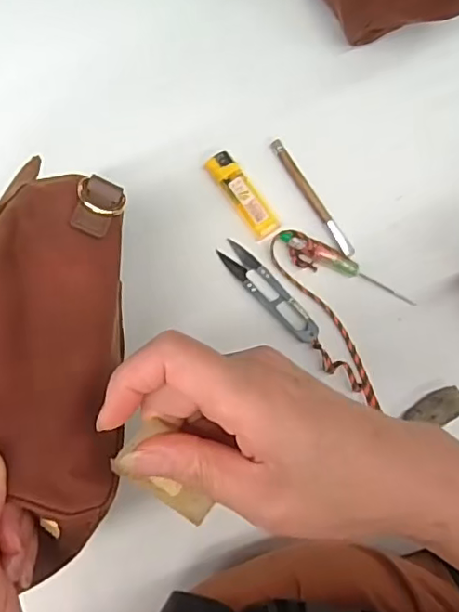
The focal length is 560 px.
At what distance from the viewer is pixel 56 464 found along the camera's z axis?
244mm

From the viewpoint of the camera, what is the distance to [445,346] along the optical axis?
454mm

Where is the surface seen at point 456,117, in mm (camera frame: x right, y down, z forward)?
(185, -155, 464)

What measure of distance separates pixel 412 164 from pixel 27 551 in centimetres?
38.9

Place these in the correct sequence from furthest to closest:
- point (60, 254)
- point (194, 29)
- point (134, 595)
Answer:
point (194, 29) > point (134, 595) > point (60, 254)

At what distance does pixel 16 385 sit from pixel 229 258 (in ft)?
0.794

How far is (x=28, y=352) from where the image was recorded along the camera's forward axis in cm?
26.3

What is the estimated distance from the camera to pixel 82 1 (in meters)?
0.505

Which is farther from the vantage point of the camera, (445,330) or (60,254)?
(445,330)

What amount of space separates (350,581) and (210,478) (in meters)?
0.181

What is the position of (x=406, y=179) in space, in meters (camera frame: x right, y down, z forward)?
(0.144, -0.104, 0.464)

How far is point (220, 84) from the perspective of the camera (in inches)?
19.50

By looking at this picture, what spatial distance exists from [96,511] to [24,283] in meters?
0.113

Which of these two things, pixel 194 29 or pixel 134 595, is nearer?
pixel 134 595

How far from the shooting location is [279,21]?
1.587ft

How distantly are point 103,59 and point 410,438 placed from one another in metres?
0.433

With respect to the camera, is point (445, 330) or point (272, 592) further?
point (445, 330)

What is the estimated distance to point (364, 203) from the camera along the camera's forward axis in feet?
1.522

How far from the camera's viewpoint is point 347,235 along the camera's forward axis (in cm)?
46.0

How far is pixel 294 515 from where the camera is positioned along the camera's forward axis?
0.719ft

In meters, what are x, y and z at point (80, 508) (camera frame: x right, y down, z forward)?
(-0.063, 0.085, 0.239)

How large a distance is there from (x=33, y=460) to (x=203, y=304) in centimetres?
24.0

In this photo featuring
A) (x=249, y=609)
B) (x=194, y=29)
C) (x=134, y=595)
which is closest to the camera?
(x=249, y=609)
